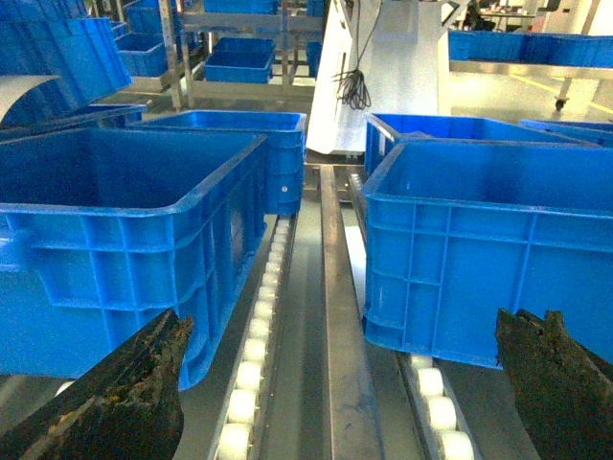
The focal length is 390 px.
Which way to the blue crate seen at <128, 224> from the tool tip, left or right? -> I'm going with left.
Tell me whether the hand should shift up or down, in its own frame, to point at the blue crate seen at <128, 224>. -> Go down.
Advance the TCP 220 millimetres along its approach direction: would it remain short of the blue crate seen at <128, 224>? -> no
